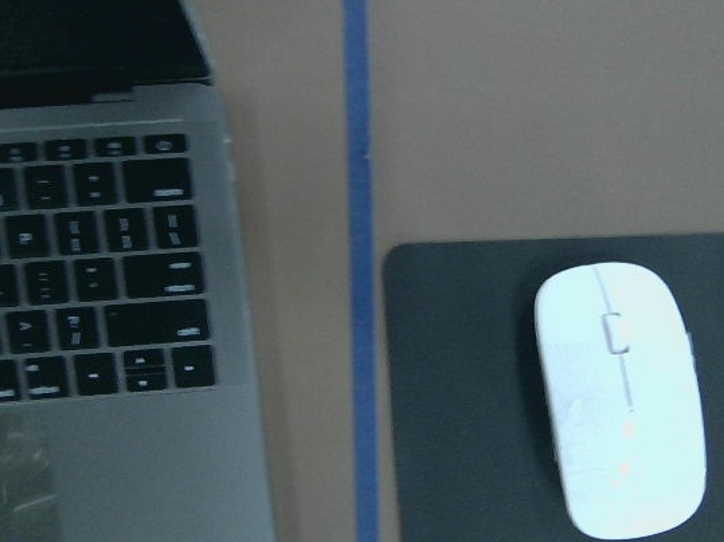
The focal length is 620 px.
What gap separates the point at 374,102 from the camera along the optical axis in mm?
254

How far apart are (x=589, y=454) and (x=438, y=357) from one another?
7.1 cm

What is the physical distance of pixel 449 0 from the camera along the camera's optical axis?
0.822 feet

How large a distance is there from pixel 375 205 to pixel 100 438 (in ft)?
0.48

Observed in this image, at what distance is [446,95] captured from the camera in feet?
0.83

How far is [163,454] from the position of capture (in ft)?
0.84

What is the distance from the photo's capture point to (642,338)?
0.25m

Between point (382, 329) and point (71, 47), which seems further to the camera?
point (382, 329)

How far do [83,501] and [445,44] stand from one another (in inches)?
9.29

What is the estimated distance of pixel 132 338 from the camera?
25.2 cm

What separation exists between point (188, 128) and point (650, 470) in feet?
0.75

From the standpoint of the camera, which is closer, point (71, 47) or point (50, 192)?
point (71, 47)

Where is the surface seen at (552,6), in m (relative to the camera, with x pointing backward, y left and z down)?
(-0.250, -0.078, -0.108)

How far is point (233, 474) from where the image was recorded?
0.26 metres

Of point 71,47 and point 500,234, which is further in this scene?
point 500,234

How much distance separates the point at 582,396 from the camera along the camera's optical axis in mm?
247

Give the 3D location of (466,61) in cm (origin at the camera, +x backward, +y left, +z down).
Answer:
(-25.2, -4.3, -8.6)

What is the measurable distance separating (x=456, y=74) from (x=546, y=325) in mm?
108

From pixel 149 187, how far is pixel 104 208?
0.02m

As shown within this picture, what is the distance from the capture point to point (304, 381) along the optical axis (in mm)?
262

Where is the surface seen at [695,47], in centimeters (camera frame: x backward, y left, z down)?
(-25.1, -13.8, -9.2)
